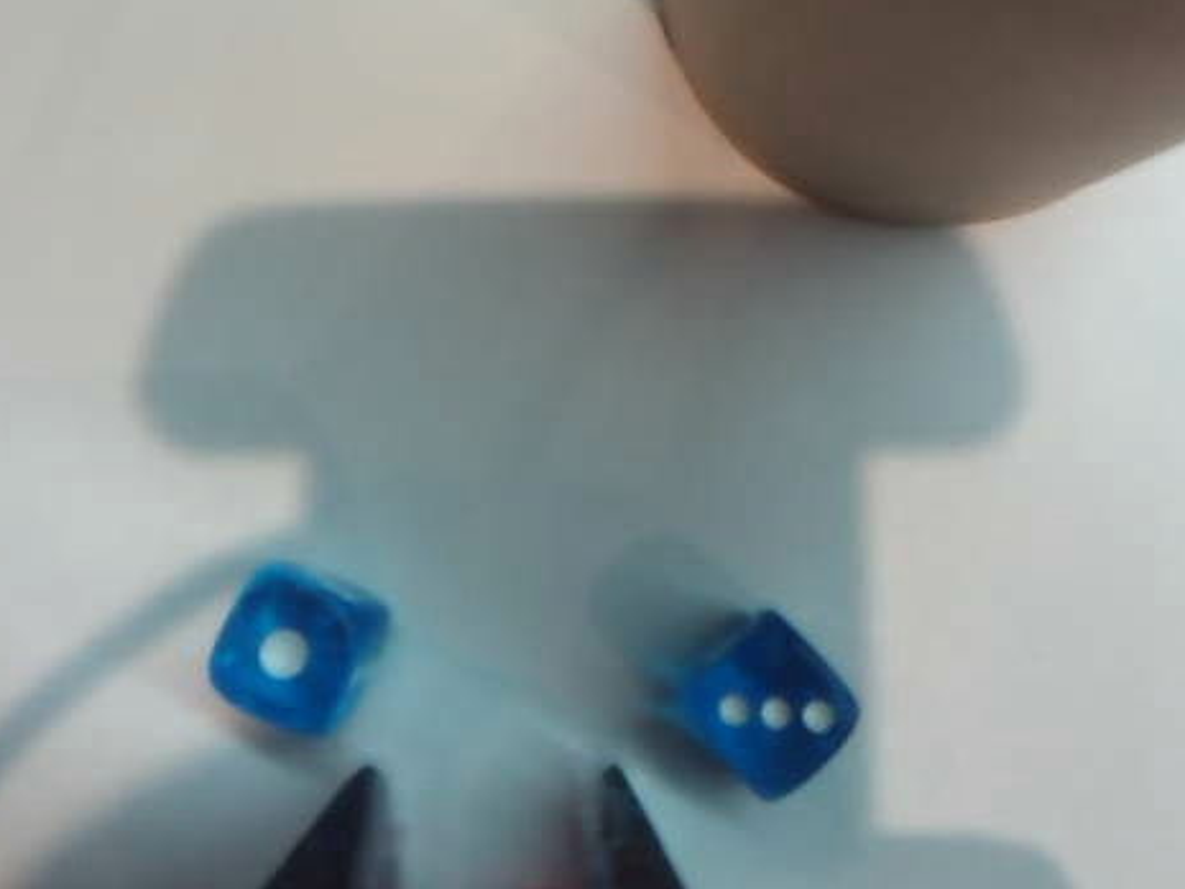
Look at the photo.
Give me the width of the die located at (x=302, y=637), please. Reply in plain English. The die located at (x=302, y=637) is roughly 1.3 cm across.
